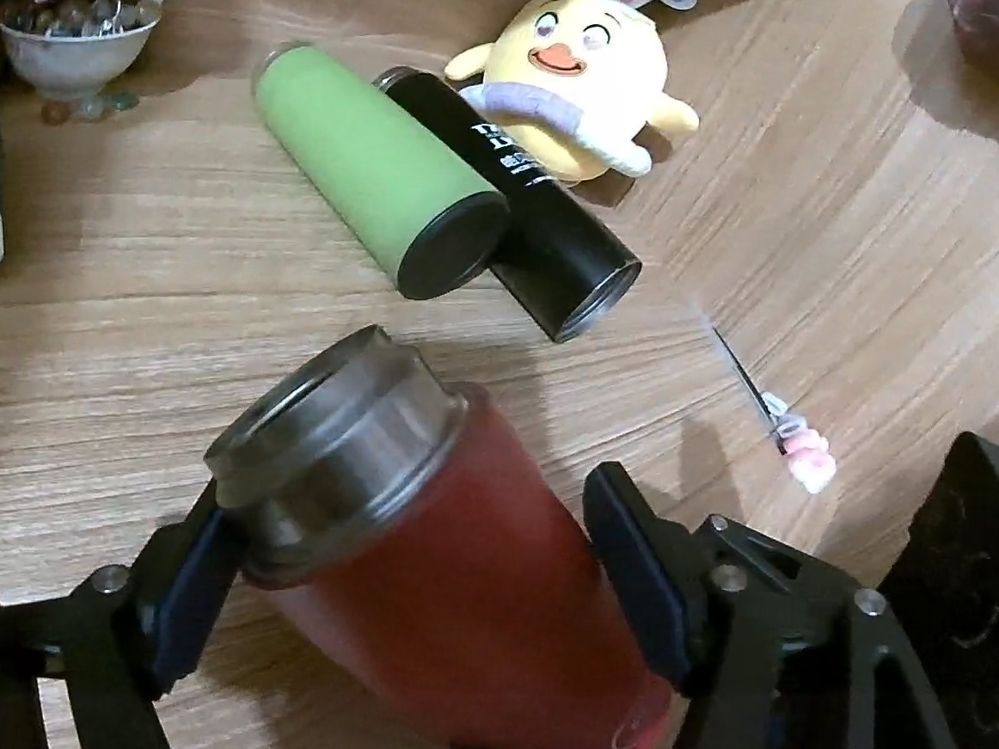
Tell me the width of the green bottle at pixel (420, 211) in the real world. Answer in cm.
~5.9 centimeters
How far are the green bottle at pixel (420, 211) and the white bowl at pixel (62, 67) from each other in cm?
~22.2 centimeters
Could you estimate how far the white bowl is from the camera in cm?
~21.7 centimeters
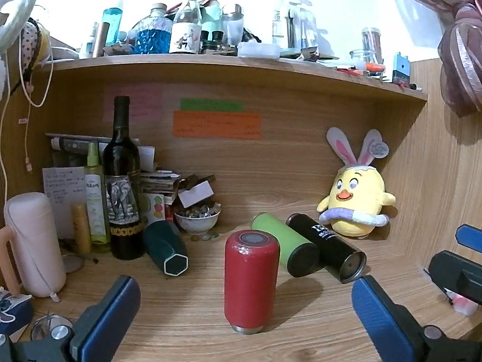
Tell me the width of the red cup in the real world. Answer in cm.
~5.7 centimeters
How far are the wine bottle at pixel (120, 156) and the red cup at pixel (252, 252) from each other in cm?
~28.8 centimeters
Could you estimate how far the wine bottle at pixel (120, 156) is from the camera in cm?
~39.3 centimeters
